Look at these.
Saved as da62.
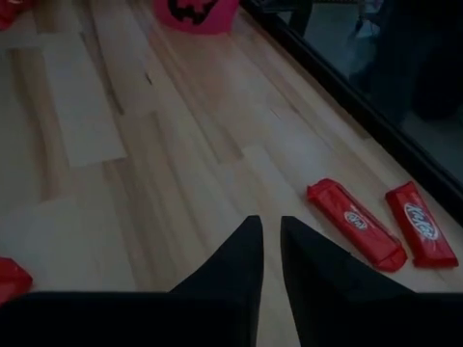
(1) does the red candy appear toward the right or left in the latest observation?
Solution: right
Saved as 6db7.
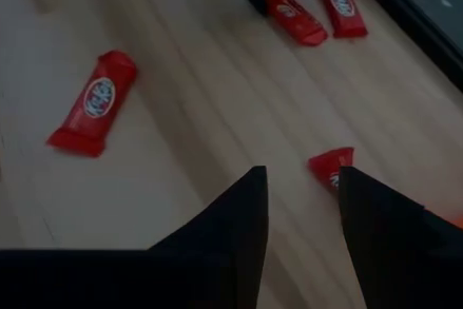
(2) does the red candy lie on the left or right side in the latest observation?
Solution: right
